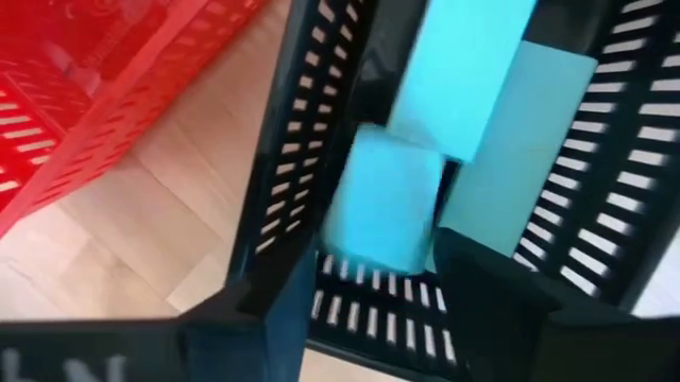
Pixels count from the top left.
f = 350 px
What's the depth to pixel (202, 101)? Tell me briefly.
Roughly 6.0in.
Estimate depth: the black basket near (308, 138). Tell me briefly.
Roughly 4.9in from the viewpoint.
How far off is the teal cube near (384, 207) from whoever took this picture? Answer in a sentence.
It's about 4.2in away.
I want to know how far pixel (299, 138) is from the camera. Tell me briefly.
Roughly 4.6in.
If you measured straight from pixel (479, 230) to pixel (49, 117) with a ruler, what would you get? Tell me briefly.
Somewhere around 7.3in.
